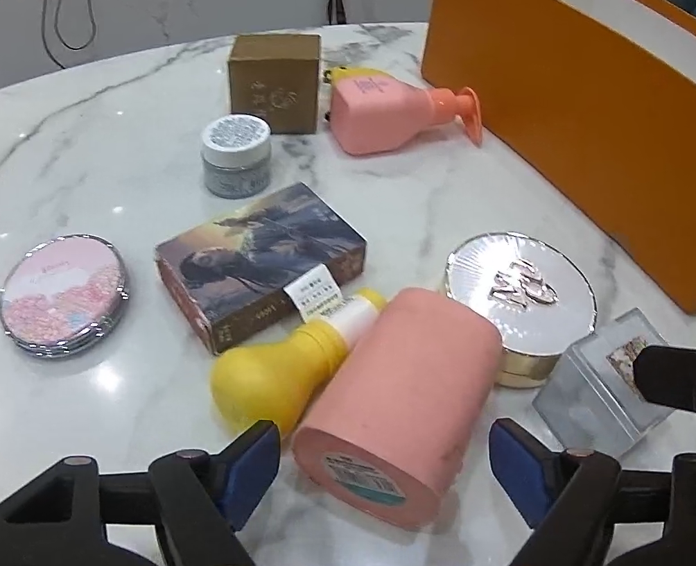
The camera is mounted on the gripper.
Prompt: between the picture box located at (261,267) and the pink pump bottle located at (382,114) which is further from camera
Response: The pink pump bottle.

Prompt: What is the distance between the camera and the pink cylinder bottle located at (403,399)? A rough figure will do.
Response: 16 centimetres.

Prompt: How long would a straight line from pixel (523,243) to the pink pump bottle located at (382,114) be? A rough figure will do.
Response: 13 centimetres.

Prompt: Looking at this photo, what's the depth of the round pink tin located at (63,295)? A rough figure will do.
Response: 22 centimetres.

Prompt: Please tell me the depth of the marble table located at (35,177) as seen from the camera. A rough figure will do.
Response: 30 centimetres.

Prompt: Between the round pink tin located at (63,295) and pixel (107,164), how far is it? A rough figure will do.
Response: 13 centimetres.

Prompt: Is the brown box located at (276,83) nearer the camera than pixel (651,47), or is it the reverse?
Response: The brown box located at (276,83).

